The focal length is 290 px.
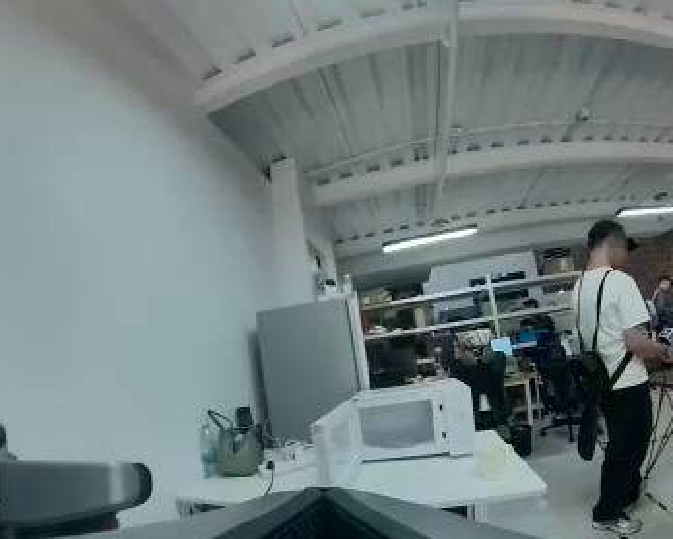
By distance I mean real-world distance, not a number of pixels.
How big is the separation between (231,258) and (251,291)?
0.808ft

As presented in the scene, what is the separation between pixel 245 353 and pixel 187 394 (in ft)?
1.68

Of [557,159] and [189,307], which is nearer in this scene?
[189,307]

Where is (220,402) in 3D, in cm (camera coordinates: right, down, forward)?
(-54.7, 59.4, 120.0)

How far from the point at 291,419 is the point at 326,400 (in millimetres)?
214

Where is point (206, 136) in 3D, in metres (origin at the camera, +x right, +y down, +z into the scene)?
(-0.773, -0.838, 1.719)

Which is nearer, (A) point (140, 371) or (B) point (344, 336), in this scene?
(A) point (140, 371)

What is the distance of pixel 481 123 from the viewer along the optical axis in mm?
2400

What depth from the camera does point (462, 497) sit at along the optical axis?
1.926 ft

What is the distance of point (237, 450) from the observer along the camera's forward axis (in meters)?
0.97

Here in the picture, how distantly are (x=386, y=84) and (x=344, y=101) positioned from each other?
1.060 feet

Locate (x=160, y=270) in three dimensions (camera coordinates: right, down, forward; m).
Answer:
(-0.715, -0.023, 1.108)

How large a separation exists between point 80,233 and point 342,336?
119.2cm

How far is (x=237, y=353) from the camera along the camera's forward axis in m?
1.46

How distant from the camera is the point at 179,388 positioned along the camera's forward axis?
3.299ft

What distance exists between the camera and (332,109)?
2.18 meters

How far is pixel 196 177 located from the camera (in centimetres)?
153.5

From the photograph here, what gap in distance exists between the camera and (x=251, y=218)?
2057mm

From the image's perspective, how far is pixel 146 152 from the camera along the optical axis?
3.896ft

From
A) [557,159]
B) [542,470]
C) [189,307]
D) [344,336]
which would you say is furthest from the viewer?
[557,159]

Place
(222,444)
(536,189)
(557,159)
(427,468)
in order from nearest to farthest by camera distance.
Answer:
(427,468)
(222,444)
(557,159)
(536,189)

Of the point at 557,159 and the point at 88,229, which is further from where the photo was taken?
the point at 557,159

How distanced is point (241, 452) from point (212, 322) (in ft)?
2.08
